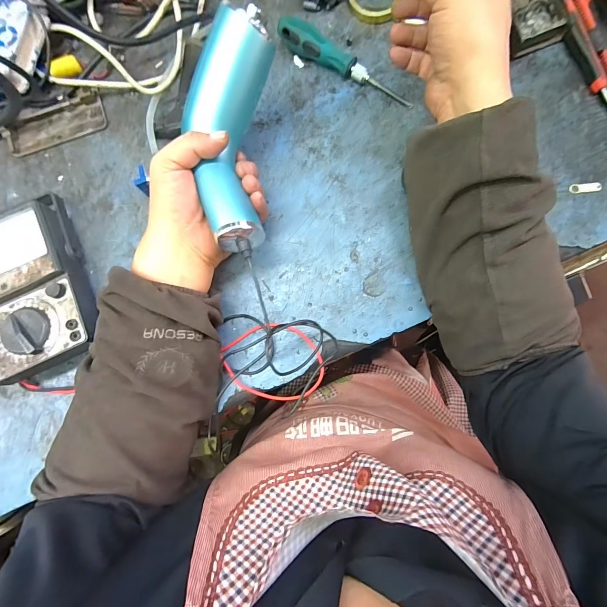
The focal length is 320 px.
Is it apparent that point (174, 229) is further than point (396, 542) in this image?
Yes

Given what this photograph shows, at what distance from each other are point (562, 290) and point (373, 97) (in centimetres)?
30.0

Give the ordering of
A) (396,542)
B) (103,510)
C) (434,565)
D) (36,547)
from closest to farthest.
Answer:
(434,565), (396,542), (36,547), (103,510)

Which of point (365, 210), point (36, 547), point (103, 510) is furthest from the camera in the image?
point (365, 210)

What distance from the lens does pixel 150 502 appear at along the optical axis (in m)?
0.274

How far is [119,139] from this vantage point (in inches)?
16.04

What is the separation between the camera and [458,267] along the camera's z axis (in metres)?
0.284

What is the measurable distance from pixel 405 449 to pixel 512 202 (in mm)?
231

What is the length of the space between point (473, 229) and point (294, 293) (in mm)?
188

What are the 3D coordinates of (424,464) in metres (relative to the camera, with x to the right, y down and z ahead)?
(0.100, 0.131, 0.253)

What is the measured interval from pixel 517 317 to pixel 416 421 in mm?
170

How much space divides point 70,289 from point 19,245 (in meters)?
0.091

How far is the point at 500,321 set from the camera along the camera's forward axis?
266mm

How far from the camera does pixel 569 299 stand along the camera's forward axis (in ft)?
0.858

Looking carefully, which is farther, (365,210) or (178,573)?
(365,210)

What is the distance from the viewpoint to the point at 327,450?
28.8 cm

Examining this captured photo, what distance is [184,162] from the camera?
0.289 m

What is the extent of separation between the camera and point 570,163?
1.151 ft

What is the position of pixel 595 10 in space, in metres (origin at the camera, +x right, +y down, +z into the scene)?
(0.350, -0.350, 0.364)

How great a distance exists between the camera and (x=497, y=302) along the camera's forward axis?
26.4 centimetres

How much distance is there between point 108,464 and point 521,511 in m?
0.305

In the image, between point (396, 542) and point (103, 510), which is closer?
point (396, 542)

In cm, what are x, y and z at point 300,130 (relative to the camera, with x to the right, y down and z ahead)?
(-0.2, -20.8, 38.4)
